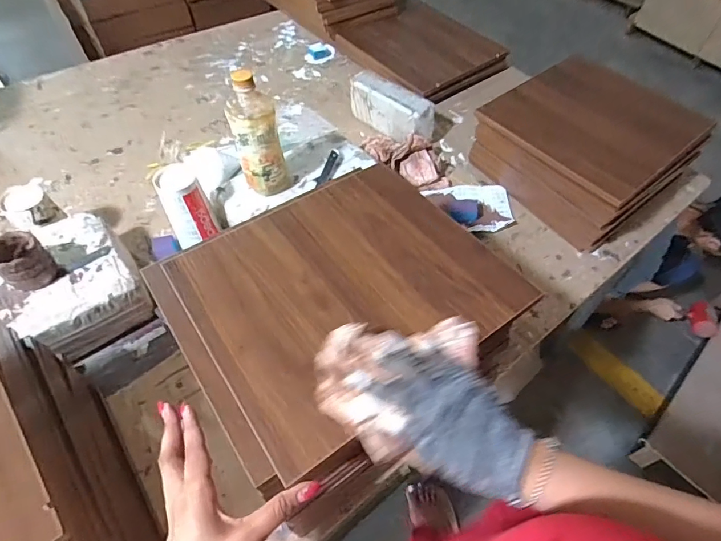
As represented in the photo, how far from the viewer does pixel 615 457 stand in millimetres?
1410

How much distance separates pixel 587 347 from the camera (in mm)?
1646

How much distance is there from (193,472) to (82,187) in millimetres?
802

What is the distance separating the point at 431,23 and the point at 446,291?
43.65 inches

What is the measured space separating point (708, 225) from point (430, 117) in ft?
3.042

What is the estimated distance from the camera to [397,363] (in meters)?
0.408

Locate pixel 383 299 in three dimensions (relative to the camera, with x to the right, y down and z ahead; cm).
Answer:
(2.8, 3.3, 49.2)

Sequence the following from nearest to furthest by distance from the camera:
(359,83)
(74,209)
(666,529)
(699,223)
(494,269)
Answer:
(666,529) < (494,269) < (74,209) < (359,83) < (699,223)

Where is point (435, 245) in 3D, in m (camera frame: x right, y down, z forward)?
(0.096, -0.032, 0.546)

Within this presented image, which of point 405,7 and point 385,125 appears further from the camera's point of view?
point 405,7

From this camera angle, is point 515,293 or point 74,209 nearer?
point 515,293

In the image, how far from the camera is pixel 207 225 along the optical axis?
0.778 meters

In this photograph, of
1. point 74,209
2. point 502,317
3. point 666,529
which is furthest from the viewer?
point 74,209

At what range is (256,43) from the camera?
4.258ft

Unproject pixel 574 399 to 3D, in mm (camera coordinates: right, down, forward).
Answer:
(754, 452, 1467)

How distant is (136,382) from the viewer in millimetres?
707

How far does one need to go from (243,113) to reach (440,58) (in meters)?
0.701

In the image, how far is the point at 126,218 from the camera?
3.008 feet

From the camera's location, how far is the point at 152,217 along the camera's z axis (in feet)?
3.007

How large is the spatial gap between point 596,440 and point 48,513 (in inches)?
61.46

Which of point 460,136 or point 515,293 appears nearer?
point 515,293

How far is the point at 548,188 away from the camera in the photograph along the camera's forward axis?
2.657 feet
